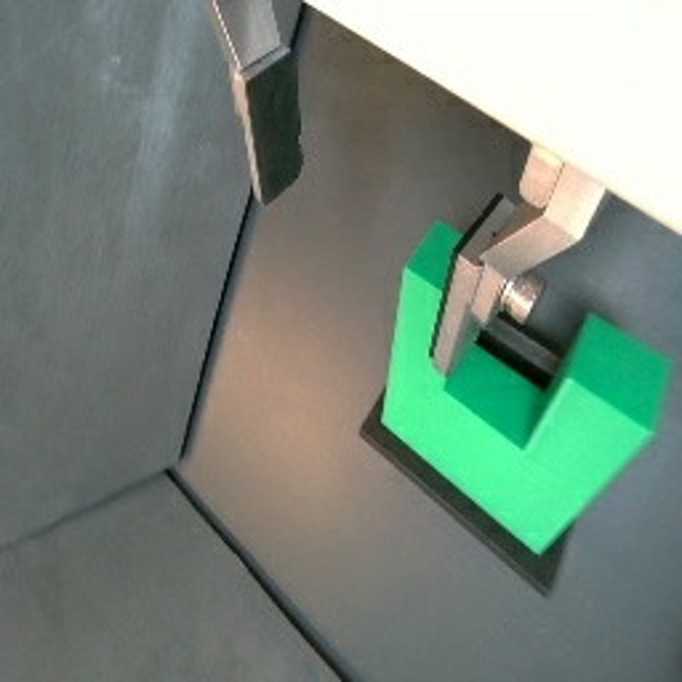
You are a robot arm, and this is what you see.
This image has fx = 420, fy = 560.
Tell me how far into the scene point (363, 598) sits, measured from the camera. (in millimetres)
304 mm.
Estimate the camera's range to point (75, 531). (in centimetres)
36.4 cm.
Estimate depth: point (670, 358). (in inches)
8.4 in.
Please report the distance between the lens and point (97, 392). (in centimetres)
33.6 cm.
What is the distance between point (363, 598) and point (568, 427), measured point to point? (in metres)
0.196 m.
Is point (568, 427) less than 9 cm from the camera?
No.
